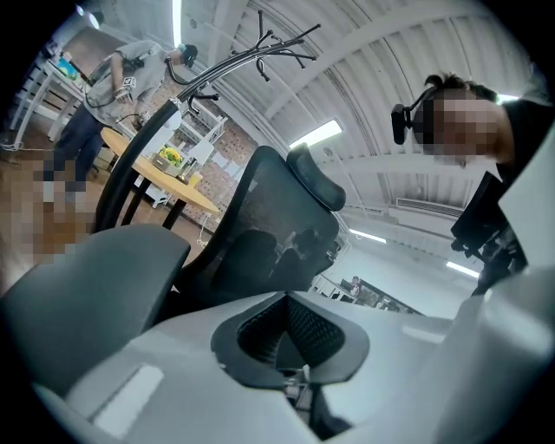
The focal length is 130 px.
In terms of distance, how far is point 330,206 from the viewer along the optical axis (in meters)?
0.560

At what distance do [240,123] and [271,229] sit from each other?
2722 millimetres

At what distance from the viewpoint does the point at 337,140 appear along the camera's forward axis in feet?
6.150

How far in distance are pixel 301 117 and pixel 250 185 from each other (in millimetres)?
2216

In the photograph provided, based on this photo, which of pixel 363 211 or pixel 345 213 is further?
pixel 345 213

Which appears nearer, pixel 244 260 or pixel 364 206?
pixel 244 260

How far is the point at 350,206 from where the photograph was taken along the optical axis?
115.52 inches

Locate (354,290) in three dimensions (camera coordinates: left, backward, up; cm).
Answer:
(-169.2, -254.8, -152.8)

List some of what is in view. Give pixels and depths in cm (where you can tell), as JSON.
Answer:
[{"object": "person", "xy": [104, 87]}, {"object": "backrest", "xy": [264, 234], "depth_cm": 40.5}]

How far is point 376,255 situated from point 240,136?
14.889 ft

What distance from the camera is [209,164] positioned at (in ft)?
6.863

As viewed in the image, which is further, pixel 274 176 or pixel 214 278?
pixel 274 176

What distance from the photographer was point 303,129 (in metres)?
2.016

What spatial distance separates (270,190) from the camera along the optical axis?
0.412 meters

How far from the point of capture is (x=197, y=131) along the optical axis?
187.5 centimetres

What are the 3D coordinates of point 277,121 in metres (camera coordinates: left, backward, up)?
(0.033, -2.165, 1.959)

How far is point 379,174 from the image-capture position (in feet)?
5.965

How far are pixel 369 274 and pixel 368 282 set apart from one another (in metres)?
0.227
